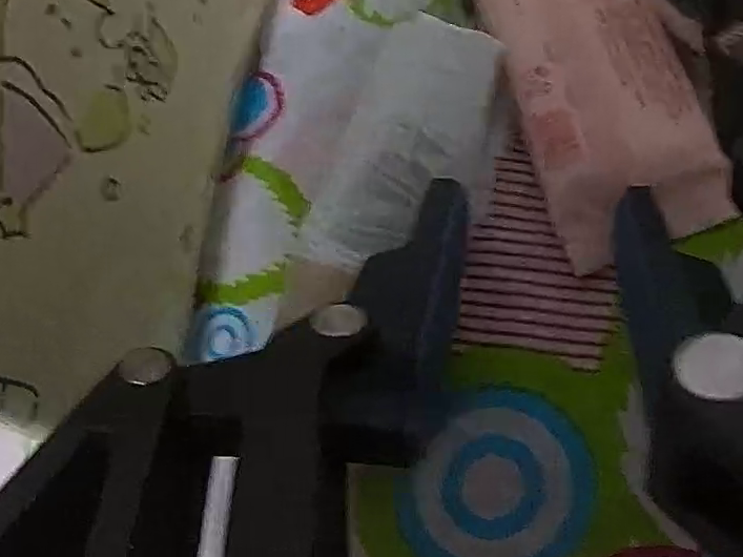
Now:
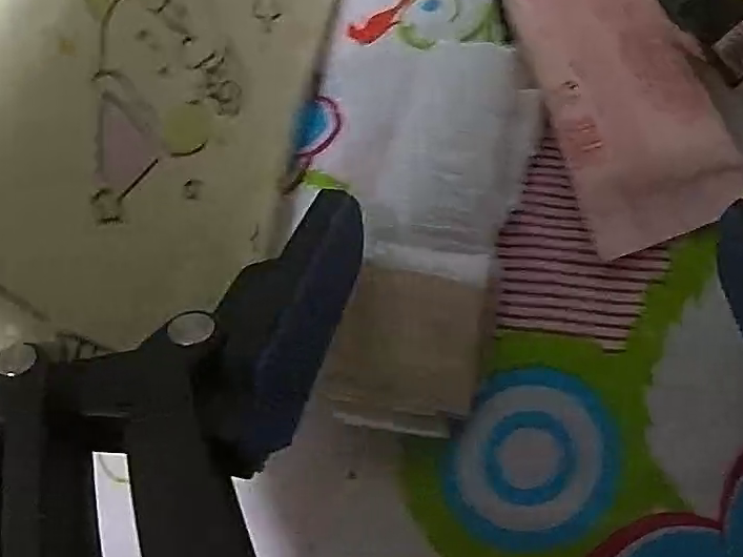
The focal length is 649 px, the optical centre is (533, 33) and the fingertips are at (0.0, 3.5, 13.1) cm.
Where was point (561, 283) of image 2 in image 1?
[528, 294]
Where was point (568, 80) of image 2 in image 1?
[538, 65]
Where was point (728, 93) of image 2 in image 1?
[711, 85]
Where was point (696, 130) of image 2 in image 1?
[679, 129]
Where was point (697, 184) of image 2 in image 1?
[678, 189]
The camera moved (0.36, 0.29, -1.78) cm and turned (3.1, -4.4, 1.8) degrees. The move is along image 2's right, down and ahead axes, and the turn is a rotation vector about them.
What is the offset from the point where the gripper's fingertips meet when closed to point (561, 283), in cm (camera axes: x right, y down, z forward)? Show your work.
Same point in image 1: (528, 294)
Lens distortion: noticeable, but triangulation still works here
Corrected for the turn = (528, 294) rotated by (-3.1, 4.4, -1.8) degrees = (587, 336)
Disparity in y = 336 - 283 = 53 px
Pixels from centre = 336 - 33 = 303 px
Depth = (focal length * move down - pixels from centre * move ahead) / disparity = (649 * 0.29 - 303 * (-1.78)) / 53 = (188.21 - (-539.34)) / 53 = 727.55 / 53 = 13.7 cm
Right of the camera ~ 0.6 cm
Down from the camera ~ 5.6 cm
From the fingertips = (right, down, depth) - fingertips = (0.6, 5.6, 13.7) - (0.0, 3.5, 13.1) = (0.6, 2.1, 0.6) cm
Would closing now pinch that exact spot? no
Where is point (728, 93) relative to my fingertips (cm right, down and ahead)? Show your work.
Same point in image 1: (711, 85)
Lens distortion: small
Corrected for the turn = (711, 85) rotated by (-3.1, 4.4, -1.8) degrees = (769, 116)
Disparity in x = 769 - 728 = 41 px
Pixels from centre = 769 - 533 = 236 px
Depth = (focal length * move right - pixels from centre * move ahead) / disparity = (649 * 0.36 - 236 * (-1.78)) / 41 = (233.64 - (-420.08)) / 41 = 653.72 / 41 = 15.9 cm
Right of the camera ~ 5.0 cm
Down from the camera ~ 1.5 cm
From the fingertips = (right, down, depth) - fingertips = (5.0, 1.5, 15.9) - (0.0, 3.5, 13.1) = (5.0, -2.0, 2.8) cm
Would closing now pinch that exact spot? no
